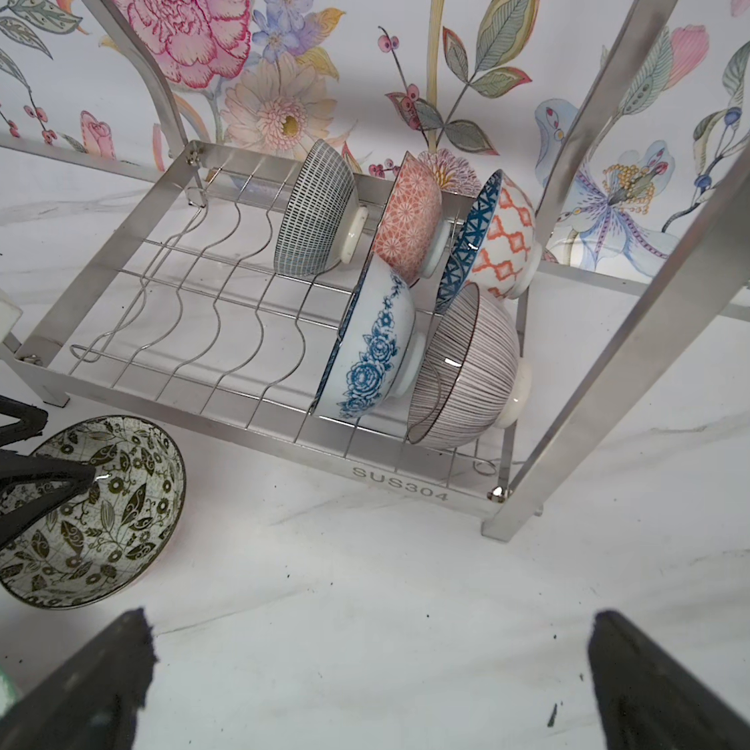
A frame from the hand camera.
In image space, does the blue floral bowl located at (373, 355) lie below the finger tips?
no
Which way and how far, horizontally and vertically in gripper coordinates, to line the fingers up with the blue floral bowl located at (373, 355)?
right by 8 mm; down by 24 mm
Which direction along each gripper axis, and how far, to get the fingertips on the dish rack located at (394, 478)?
right by 21 mm; down by 99 mm; forward by 173 mm
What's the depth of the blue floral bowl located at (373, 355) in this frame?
276 mm
